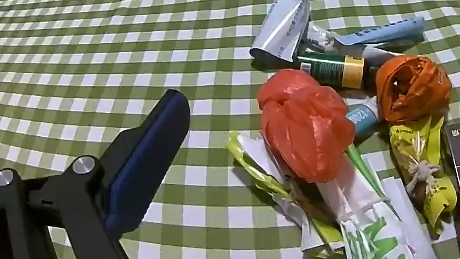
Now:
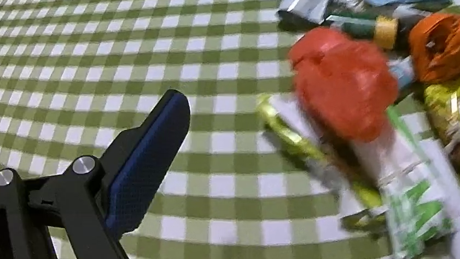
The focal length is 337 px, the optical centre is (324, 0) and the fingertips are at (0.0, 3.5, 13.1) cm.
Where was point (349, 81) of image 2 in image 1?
[305, 127]
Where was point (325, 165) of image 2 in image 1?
[289, 201]
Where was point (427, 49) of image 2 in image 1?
[392, 90]
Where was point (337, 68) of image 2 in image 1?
[296, 112]
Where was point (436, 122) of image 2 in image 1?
[399, 160]
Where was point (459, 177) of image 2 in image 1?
[420, 215]
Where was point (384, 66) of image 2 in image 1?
[342, 111]
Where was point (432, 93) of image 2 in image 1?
[396, 133]
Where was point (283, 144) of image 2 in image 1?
[251, 179]
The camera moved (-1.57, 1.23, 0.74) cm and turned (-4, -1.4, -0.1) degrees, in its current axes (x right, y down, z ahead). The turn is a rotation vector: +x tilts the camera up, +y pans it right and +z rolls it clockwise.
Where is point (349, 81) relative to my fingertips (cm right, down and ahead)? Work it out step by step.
Match in image 1: (305, 127)
Lens distortion: small
Corrected for the turn = (305, 127) rotated by (4, 1.4, 0.1) degrees = (313, 101)
Parallax in x = 313 - 349 = -36 px
Pixels from centre = 313 - 324 = -11 px
Depth = (focal length × move right - pixels from centre × move ahead) / parallax = (337 × (-1.57) - (-11) × 0.74) / (-36) = (-529.09 - (-8.14)) / (-36) = -520.95 / (-36) = 14.5 cm
Right of the camera = (x - centre x) × depth / focal length = (349 - 324) × 14.5 / 337 = 1.1 cm
Down from the camera = (y - centre y) × depth / focal length = (81 - 0) × 14.5 / 337 = 3.5 cm
Offset = (right, down, depth) - fingertips = (1.1, 3.5, 14.5) - (0.0, 3.5, 13.1) = (1.1, 0.0, 1.4) cm
Between the fingers? maybe
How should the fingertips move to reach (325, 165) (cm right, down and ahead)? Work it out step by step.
Match in image 1: (289, 201)
Lens distortion: too large to triangulate
Depth ≈ 15.4 cm
Right of the camera ≈ 0.0 cm
Down from the camera ≈ 8.3 cm
Offset = (right, down, depth) - fingertips = (0.0, 8.3, 15.4) - (0.0, 3.5, 13.1) = (0.0, 4.8, 2.3) cm
Between the fingers? no
